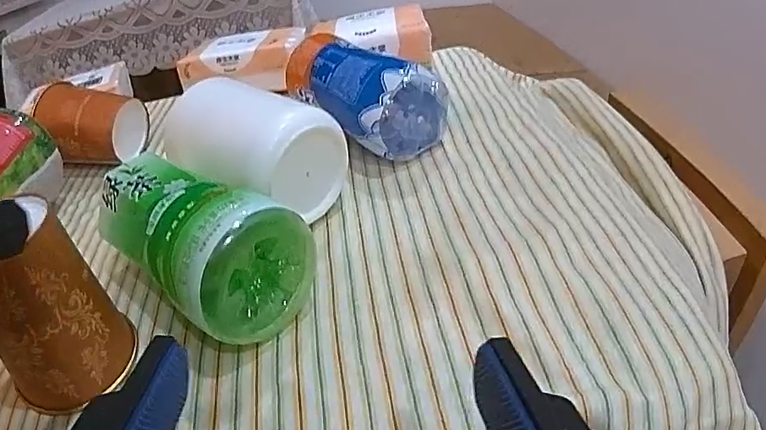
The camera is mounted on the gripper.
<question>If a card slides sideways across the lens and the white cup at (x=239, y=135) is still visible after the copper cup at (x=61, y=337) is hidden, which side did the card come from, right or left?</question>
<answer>left</answer>
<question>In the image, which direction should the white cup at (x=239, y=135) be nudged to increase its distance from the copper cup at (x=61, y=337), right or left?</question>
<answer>right</answer>
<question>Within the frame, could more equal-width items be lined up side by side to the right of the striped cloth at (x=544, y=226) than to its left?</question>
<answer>no</answer>
